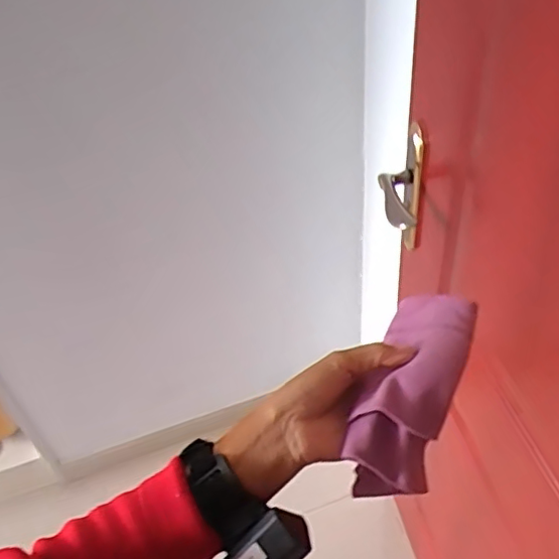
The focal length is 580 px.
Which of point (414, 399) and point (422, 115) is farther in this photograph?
point (422, 115)

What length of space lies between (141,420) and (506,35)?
128.2 centimetres

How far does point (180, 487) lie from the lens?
0.393 metres

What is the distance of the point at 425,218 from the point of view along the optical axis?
2.865 feet

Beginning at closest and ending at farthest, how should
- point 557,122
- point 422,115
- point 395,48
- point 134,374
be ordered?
point 557,122 < point 422,115 < point 395,48 < point 134,374

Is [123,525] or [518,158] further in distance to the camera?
[518,158]

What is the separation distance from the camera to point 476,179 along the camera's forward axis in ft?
2.220

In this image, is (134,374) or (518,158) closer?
(518,158)

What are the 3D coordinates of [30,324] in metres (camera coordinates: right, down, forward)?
(-0.562, 0.103, 1.316)

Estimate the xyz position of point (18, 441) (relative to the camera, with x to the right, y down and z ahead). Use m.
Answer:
(-0.670, 0.417, 1.493)

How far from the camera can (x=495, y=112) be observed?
61.8 cm

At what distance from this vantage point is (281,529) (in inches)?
14.81

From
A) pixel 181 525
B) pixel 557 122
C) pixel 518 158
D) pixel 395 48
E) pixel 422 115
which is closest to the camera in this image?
pixel 181 525

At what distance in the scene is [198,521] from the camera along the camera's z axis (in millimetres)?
393

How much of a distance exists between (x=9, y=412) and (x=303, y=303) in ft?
2.576

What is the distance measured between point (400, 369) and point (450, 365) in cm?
3.5

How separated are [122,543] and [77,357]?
1.082 m

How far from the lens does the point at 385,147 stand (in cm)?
124.1

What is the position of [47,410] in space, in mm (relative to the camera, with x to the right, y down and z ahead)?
(-582, 329, 1460)

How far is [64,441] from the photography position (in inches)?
59.19

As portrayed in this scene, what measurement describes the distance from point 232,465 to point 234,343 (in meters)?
1.123

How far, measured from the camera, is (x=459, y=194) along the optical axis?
713mm

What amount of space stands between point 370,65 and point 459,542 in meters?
0.829
